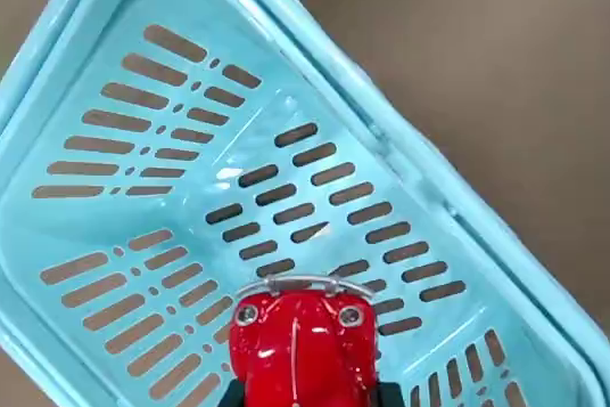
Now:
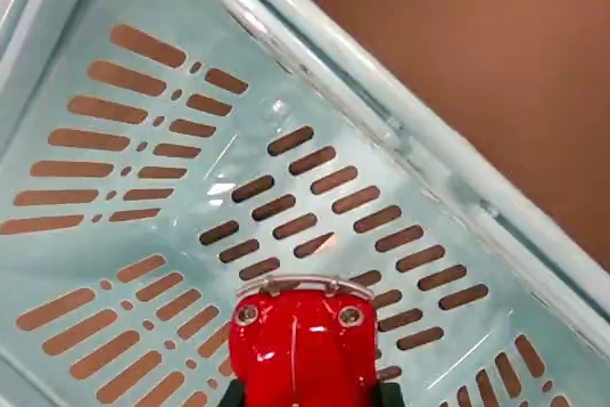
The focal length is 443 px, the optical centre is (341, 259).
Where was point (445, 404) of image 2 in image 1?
[417, 387]
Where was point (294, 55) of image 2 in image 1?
[296, 65]
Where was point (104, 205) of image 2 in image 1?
[122, 180]
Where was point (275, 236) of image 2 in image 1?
[275, 221]
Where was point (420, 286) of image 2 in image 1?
[404, 278]
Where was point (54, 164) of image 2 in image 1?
[84, 139]
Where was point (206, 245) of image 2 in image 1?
[211, 224]
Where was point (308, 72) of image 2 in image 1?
[308, 80]
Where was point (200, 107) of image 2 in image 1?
[216, 98]
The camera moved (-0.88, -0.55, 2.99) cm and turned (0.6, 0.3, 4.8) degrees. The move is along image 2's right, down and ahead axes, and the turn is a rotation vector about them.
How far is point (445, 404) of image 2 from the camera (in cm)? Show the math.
In image 1: (417, 387)
Lens distortion: small
Without the rotation = (417, 387) rotated by (-0.6, -0.3, -4.8) degrees = (425, 385)
Disparity in x = 425 - 445 = -20 px
Pixels from centre = 425 - 341 = 84 px
Depth = (focal length * move right - pixels from centre * move ahead) / disparity = (443 * (-0.88) - 84 * 2.99) / (-20) = (-389.84 - 251.16) / (-20) = -641 / (-20) = 32.0 cm
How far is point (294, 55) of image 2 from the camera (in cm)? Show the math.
In image 1: (296, 65)
Lens distortion: small
Without the rotation = (296, 65) rotated by (-0.6, -0.3, -4.8) degrees = (278, 75)
Disparity in y = 75 - 55 = 20 px
Pixels from centre = 75 - 259 = -184 px
Depth = (focal length * move down - pixels from centre * move ahead) / disparity = (443 * (-0.55) - (-184) * 2.99) / 20 = (-243.65 - (-550.16)) / 20 = 306.51 / 20 = 15.3 cm
